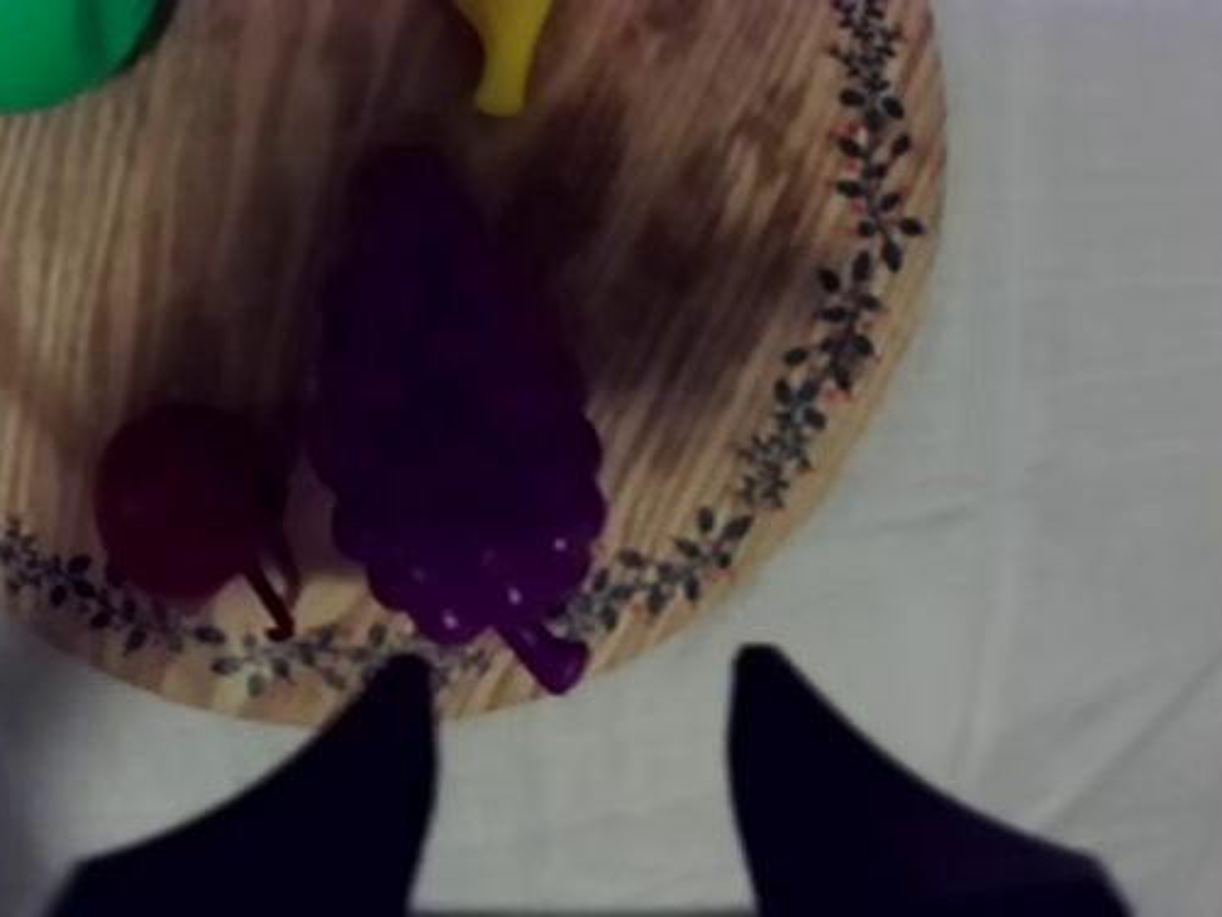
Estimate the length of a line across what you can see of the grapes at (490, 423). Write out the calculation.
Real span ≈ 6.2 cm
Edges: (316, 400), (599, 438)
Span in pixels = √((599 − 316)² + (438 − 400)²) = 286 px
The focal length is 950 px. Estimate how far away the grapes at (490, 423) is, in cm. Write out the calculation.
Depth = focal length × real span / span in pixels = 950 × 6.2 / 286 = 20.6 cm
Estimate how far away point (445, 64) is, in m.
0.208
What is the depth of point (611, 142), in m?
0.223
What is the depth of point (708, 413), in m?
0.247
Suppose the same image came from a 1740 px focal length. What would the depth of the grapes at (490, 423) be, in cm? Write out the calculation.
Depth = focal length × real span / span in pixels = 1740 × 6.2 / 286 = 37.7 cm
